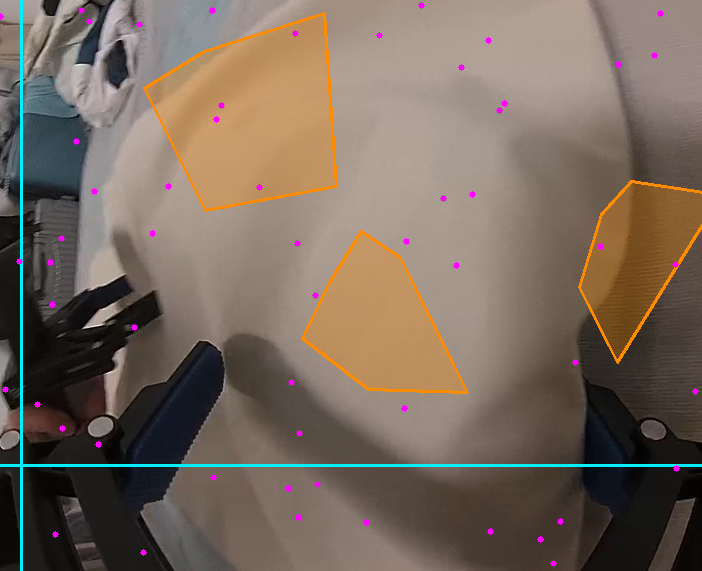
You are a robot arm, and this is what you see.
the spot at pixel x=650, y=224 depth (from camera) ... 90 mm
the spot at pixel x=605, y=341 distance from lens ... 101 mm
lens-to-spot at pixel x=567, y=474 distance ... 82 mm
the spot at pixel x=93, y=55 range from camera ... 533 mm
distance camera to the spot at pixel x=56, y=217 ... 871 mm
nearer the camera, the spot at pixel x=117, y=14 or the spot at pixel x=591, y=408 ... the spot at pixel x=591, y=408
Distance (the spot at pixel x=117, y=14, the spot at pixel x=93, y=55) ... 98 mm
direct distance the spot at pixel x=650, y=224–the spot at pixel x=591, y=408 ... 59 mm
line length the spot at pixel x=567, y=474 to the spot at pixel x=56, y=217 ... 1243 mm
